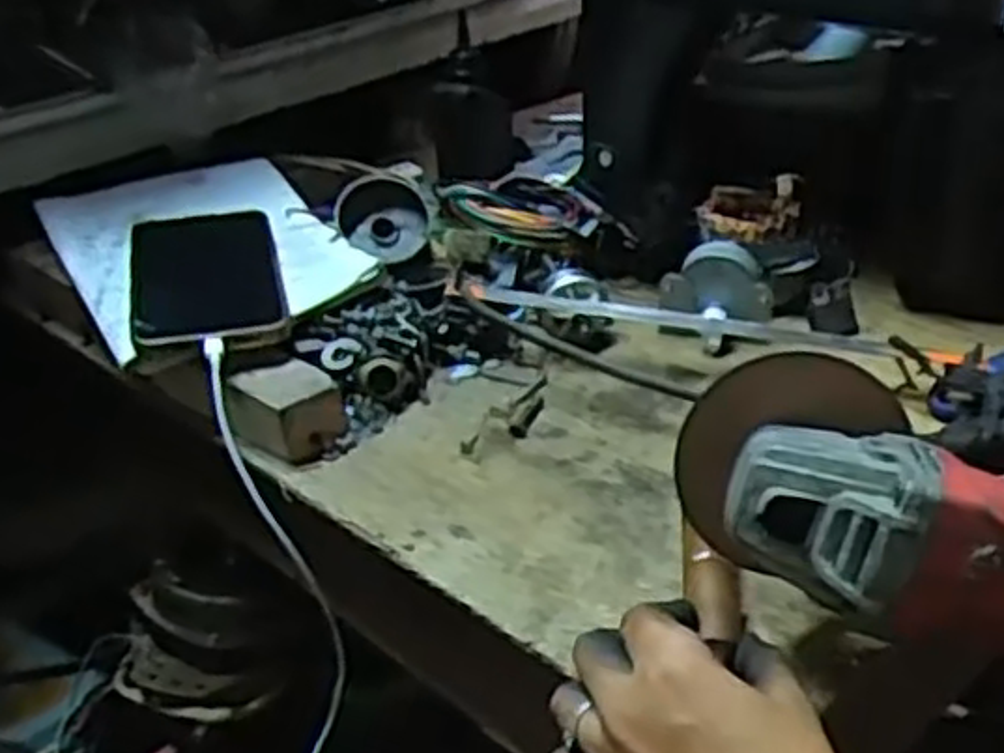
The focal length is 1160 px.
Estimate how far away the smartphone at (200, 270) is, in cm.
65.9
